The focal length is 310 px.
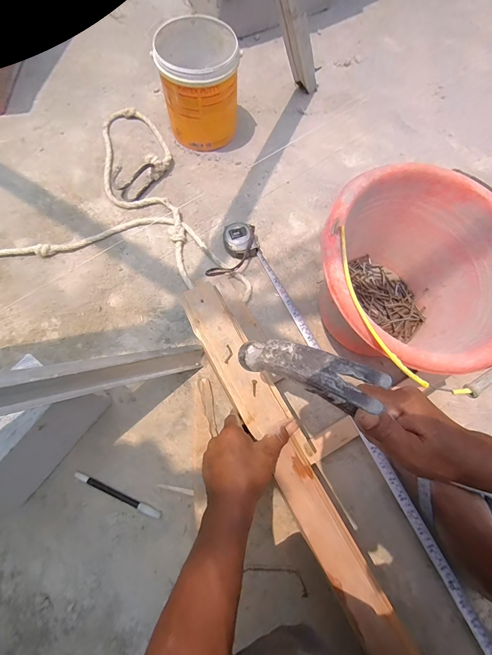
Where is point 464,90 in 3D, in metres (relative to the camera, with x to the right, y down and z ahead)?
(0.554, -0.601, 0.795)

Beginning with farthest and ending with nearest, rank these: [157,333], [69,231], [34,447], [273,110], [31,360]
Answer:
[273,110] > [69,231] > [157,333] > [34,447] > [31,360]

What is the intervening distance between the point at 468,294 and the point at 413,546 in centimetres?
39.3

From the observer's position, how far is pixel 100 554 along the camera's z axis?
46.4 cm

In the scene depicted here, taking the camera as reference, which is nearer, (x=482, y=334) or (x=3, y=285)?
(x=482, y=334)

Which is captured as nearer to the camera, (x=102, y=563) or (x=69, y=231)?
(x=102, y=563)

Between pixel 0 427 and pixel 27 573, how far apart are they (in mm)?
257

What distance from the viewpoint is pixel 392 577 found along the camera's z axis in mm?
464

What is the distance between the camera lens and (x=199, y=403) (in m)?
0.511

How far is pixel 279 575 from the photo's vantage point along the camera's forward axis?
461 millimetres

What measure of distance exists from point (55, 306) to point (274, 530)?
53.6cm

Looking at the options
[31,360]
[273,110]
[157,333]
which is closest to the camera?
[31,360]

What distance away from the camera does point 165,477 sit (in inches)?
19.70

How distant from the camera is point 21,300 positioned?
0.579 meters

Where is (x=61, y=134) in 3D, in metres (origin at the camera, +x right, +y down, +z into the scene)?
(-0.414, -0.435, 0.706)

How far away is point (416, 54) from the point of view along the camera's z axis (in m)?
0.816

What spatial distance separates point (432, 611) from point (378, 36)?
4.113ft

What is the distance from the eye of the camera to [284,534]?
476mm

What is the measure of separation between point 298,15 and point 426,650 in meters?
1.033

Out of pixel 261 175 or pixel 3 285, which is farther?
pixel 261 175

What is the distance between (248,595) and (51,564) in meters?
0.290

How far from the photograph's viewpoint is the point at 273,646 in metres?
0.244

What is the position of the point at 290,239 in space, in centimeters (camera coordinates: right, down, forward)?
(8.9, -17.7, 63.5)
